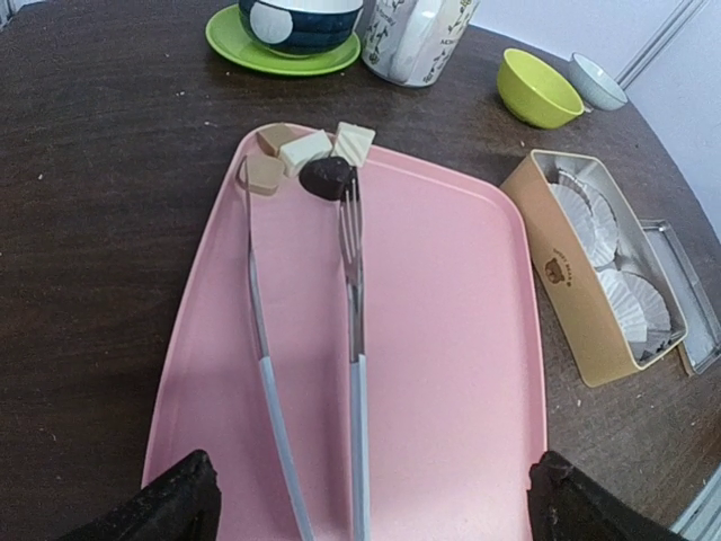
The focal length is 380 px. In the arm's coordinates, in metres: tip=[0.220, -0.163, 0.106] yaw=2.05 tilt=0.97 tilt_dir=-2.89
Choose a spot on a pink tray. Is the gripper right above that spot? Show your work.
Pink tray: pixel (456, 400)
Spot straight below the gripper: (314, 474)
Error right in the picture ≈ 0.083 m
Error up in the picture ≈ 0.044 m
Picture right, in the arm's axes = (cos(yaw), sin(yaw)) = (cos(2.05), sin(2.05)) = (-0.461, 0.887)
Picture up, in the arm's axes = (-sin(yaw), cos(yaw)) = (-0.887, -0.461)
Move = error right · picture right + error up · picture up = 0.083 · (-0.461, 0.887) + 0.044 · (-0.887, -0.461) = (-0.077, 0.053) m
Target = tip + move = (0.220, -0.163) + (-0.077, 0.053) = (0.143, -0.110) m
Distance to move = √((-0.077)² + 0.053²) = 0.093 m
Lined up (within 0.02 m)? 0.093 ≥ 0.02, so no
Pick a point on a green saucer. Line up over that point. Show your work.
Green saucer: pixel (227, 36)
Spot straight below the gripper: (314, 474)
Error right in the picture ≈ -0.121 m
Error up in the picture ≈ 0.337 m
Picture right, in the arm's axes = (cos(yaw), sin(yaw)) = (cos(2.05), sin(2.05)) = (-0.461, 0.887)
Picture up, in the arm's axes = (-sin(yaw), cos(yaw)) = (-0.887, -0.461)
Move = error right · picture right + error up · picture up = -0.121 · (-0.461, 0.887) + 0.337 · (-0.887, -0.461) = (-0.243, -0.263) m
Target = tip + move = (0.220, -0.163) + (-0.243, -0.263) = (-0.023, -0.426) m
Distance to move = √((-0.243)² + (-0.263)²) = 0.358 m
Lined up before moving (within 0.02 m)? 0.358 ≥ 0.02, so no
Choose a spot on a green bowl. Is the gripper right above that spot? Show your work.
Green bowl: pixel (534, 90)
Spot straight below the gripper: (314, 474)
Error right in the picture ≈ 0.183 m
Error up in the picture ≈ 0.335 m
Picture right, in the arm's axes = (cos(yaw), sin(yaw)) = (cos(2.05), sin(2.05)) = (-0.461, 0.887)
Picture up, in the arm's axes = (-sin(yaw), cos(yaw)) = (-0.887, -0.461)
Move = error right · picture right + error up · picture up = 0.183 · (-0.461, 0.887) + 0.335 · (-0.887, -0.461) = (-0.382, 0.008) m
Target = tip + move = (0.220, -0.163) + (-0.382, 0.008) = (-0.162, -0.155) m
Distance to move = √((-0.382)² + 0.008²) = 0.382 m
Lined up (within 0.02 m)? 0.382 ≥ 0.02, so no
